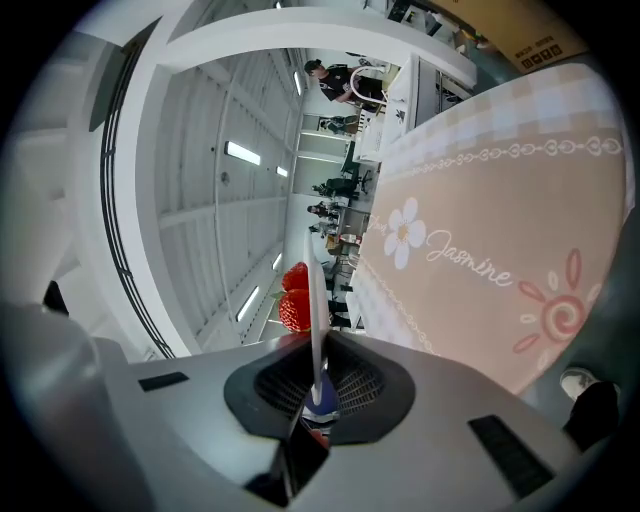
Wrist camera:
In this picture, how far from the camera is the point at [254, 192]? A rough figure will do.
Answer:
3.4 m
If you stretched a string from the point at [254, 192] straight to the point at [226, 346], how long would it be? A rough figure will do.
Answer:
3.7 m
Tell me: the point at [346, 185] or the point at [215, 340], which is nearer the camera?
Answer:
the point at [215, 340]
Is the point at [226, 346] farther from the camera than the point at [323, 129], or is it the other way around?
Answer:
the point at [323, 129]
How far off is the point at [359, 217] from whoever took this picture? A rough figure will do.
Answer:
3.2 m
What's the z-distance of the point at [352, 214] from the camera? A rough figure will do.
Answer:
3.2 m
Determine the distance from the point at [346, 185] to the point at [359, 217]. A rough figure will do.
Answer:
1.2 m
